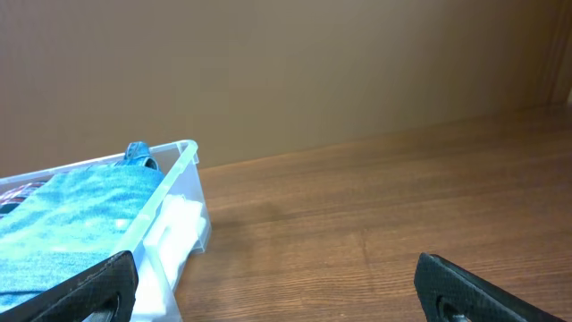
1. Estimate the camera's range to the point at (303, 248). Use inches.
14.4 inches.
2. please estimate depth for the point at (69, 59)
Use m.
0.541 meters.
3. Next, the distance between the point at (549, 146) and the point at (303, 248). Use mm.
426 millimeters.
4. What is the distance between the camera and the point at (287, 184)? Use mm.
517 millimeters.
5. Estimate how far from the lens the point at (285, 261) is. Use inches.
13.9 inches.
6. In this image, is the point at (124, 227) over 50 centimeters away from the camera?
No.
